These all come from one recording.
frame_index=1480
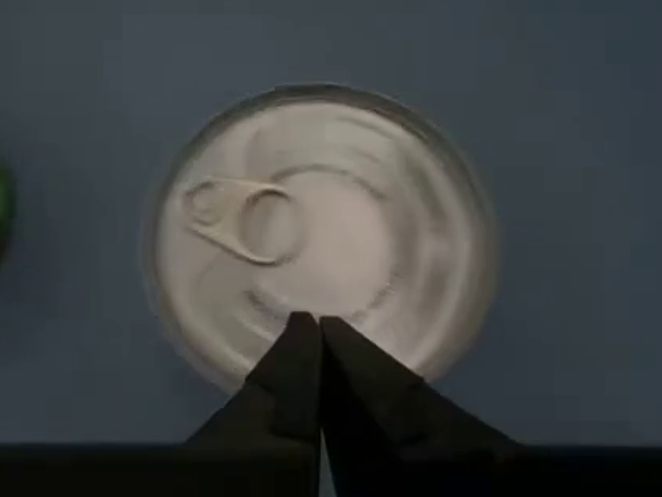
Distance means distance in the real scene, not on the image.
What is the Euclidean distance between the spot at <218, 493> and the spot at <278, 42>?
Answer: About 17.0cm.
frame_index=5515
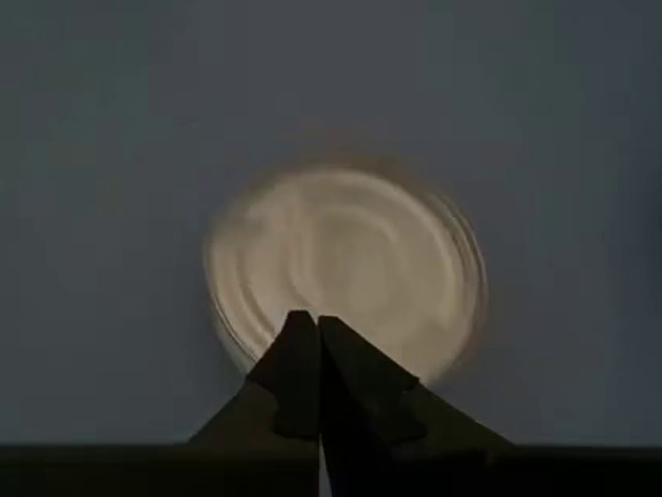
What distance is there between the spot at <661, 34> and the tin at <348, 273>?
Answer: About 25.6cm.
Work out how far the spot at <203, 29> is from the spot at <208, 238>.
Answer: About 11.8cm.
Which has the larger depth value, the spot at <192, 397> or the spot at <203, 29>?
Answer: The spot at <203, 29>.
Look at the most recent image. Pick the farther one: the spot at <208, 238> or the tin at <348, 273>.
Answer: The spot at <208, 238>.
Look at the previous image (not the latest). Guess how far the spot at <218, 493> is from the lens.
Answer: About 3.5cm.
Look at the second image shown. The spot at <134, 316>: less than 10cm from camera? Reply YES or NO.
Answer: NO.
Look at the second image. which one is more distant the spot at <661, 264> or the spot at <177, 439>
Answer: The spot at <661, 264>.
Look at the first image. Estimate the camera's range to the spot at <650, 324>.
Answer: About 16.1cm.
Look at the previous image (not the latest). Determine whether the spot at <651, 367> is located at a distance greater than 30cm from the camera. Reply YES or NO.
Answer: NO.
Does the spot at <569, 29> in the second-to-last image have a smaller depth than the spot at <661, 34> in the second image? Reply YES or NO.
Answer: YES.
